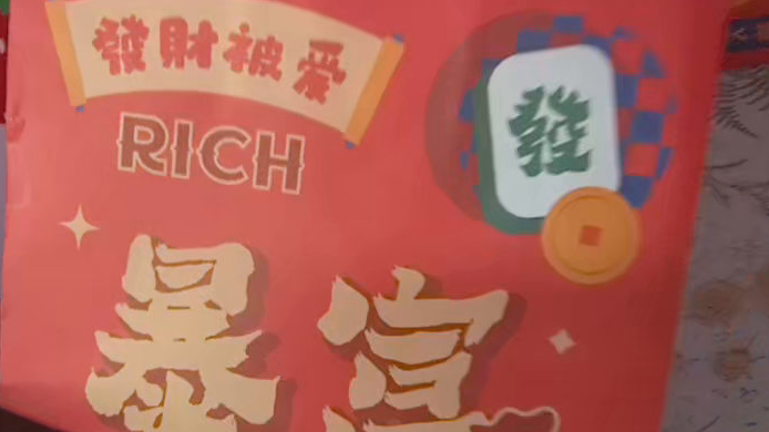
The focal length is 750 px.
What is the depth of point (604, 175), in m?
0.208
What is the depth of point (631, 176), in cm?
20.6
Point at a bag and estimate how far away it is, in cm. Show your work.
Location: (359, 152)
Edge pixels: (4, 284), (664, 388)
Span in the image = sqrt((664 - 4)^2 + (388 - 284)^2) = 668 px
Real span ≈ 20.4 cm
Depth = focal length * real span / span in the image = 750 * 20.4 / 668 = 22.9 cm
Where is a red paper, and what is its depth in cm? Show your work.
Location: (316, 290)
Edge pixels: (7, 181), (685, 270)
Span in the image = sqrt((685 - 7)^2 + (270 - 181)^2) = 684 px
Real span ≈ 20.3 cm
Depth = focal length * real span / span in the image = 750 * 20.3 / 684 = 22.3 cm
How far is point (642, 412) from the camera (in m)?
0.211
